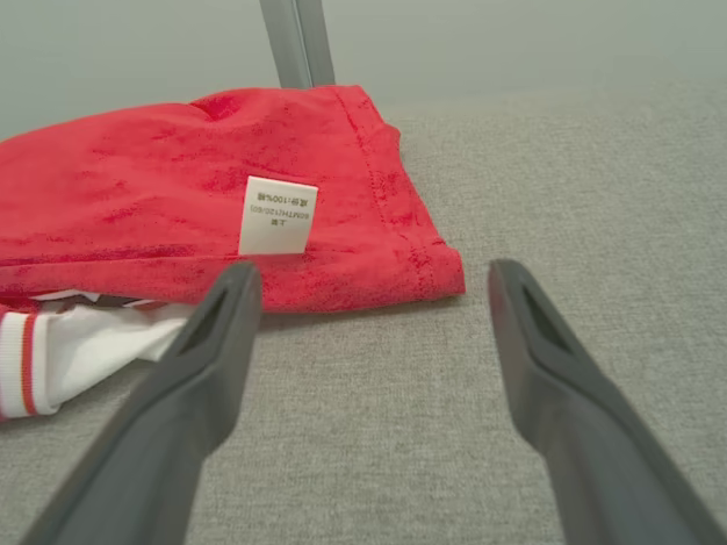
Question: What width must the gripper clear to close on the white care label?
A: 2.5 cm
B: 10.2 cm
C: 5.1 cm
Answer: A

